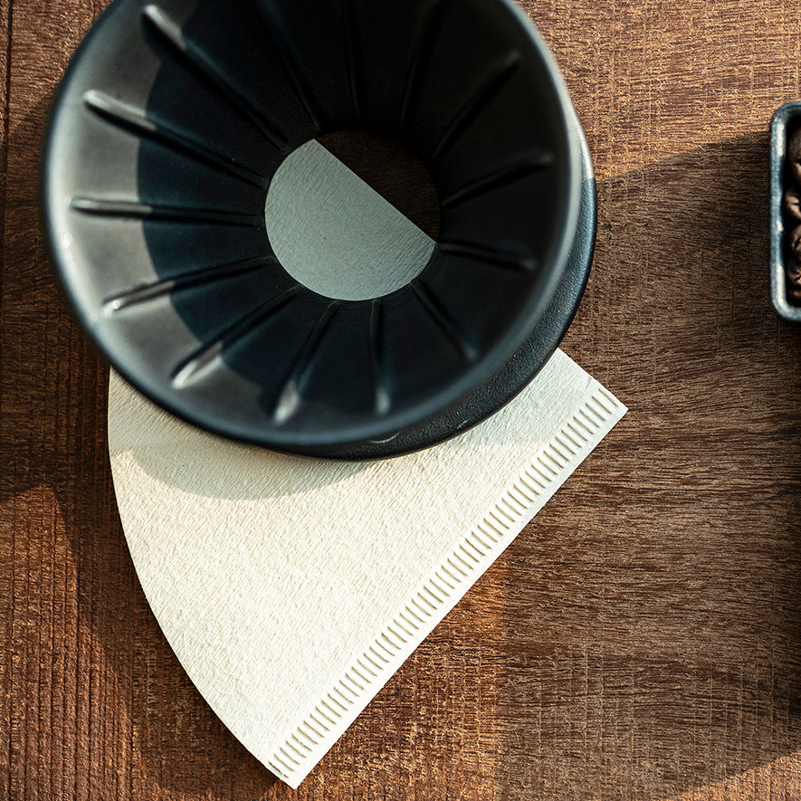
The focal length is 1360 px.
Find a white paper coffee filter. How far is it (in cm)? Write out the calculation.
Position in the image: (330, 531)
Opposite edges: (231, 730), (430, 242)
Apparent size = √((430 − 231)² + (730 − 242)²) = 527 px
Real size ≈ 11.8 cm
Depth = focal length × real size / apparent size = 1360 × 11.8 / 527 = 30.5 cm
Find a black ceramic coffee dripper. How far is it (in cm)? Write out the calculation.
Position in the image: (221, 150)
Opposite edges: (94, 28), (547, 354)
Apparent size = √((547 − 94)² + (354 − 28)²) = 558 px
Real size ≈ 11.0 cm
Depth = focal length × real size / apparent size = 1360 × 11.0 / 558 = 26.8 cm
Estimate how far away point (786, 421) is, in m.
0.308
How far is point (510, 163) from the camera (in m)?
0.266
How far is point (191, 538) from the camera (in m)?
0.305
